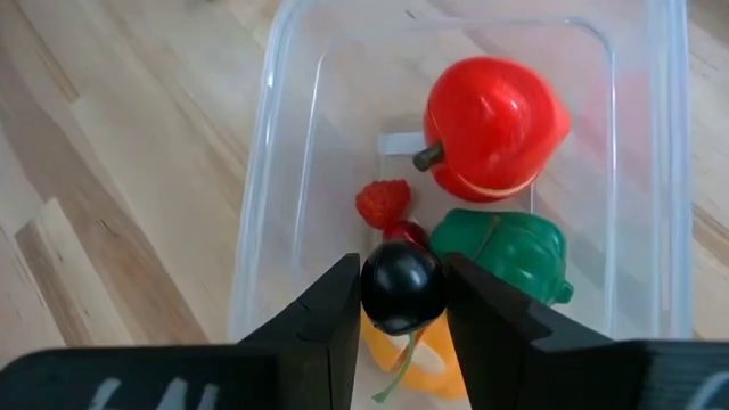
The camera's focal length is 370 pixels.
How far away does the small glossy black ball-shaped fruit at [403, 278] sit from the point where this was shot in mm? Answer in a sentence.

The small glossy black ball-shaped fruit at [403, 278] sits 93 millimeters from the camera.

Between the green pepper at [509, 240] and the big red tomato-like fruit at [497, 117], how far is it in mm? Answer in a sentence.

The big red tomato-like fruit at [497, 117] and the green pepper at [509, 240] sit about 46 millimeters from each other.

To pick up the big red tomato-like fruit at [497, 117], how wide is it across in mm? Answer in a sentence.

The true width of the big red tomato-like fruit at [497, 117] is 55 millimeters.

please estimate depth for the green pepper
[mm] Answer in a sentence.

The range from the camera to the green pepper is 139 millimeters.

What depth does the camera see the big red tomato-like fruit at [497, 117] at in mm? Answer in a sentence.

From the viewpoint of this photo, the big red tomato-like fruit at [497, 117] is 136 millimeters away.

